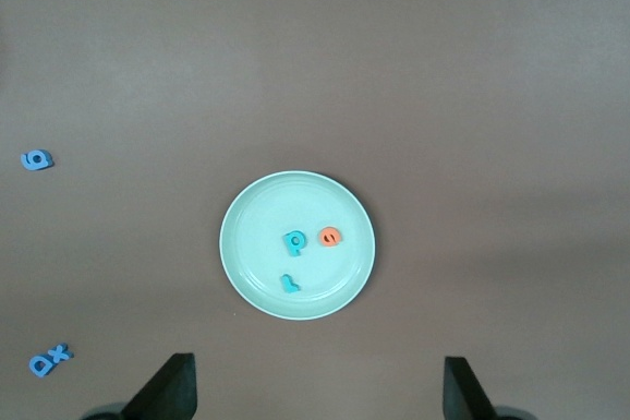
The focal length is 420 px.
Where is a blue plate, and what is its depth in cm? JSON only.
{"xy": [299, 273], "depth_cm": 56.9}
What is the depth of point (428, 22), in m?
0.50
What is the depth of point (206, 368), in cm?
61.0
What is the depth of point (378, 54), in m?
0.51
